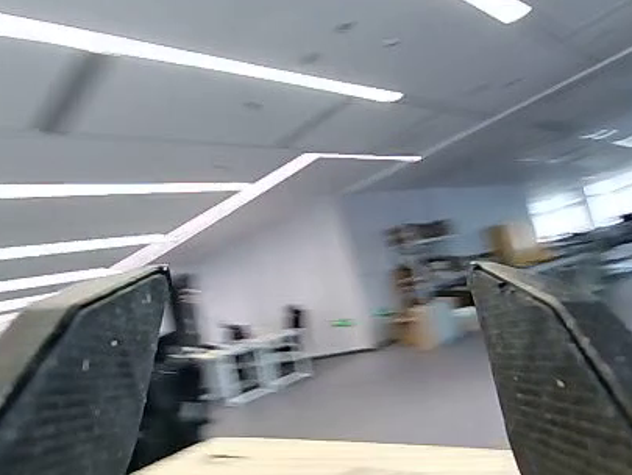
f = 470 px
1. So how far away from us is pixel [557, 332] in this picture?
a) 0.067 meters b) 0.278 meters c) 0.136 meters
a
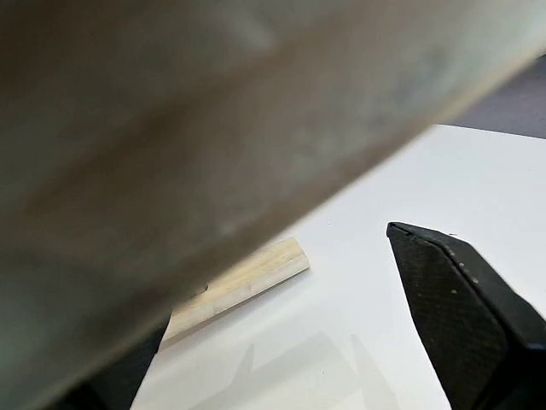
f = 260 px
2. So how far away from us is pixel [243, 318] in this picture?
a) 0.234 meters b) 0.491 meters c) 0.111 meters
a
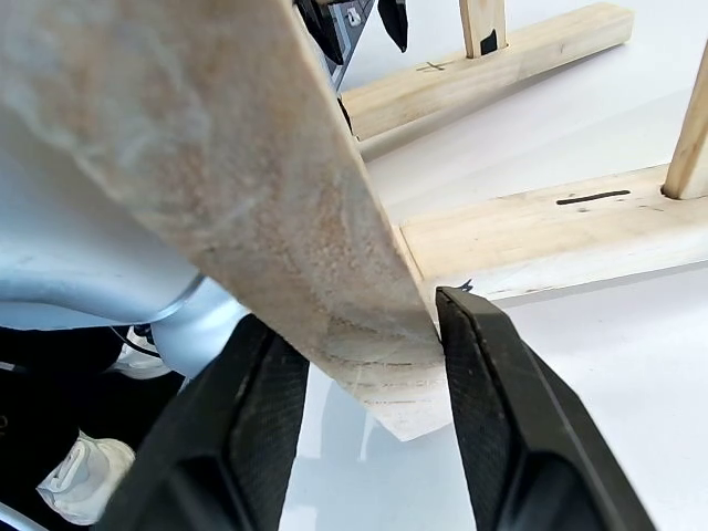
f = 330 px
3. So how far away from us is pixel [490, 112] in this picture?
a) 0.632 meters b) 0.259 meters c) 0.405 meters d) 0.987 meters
b
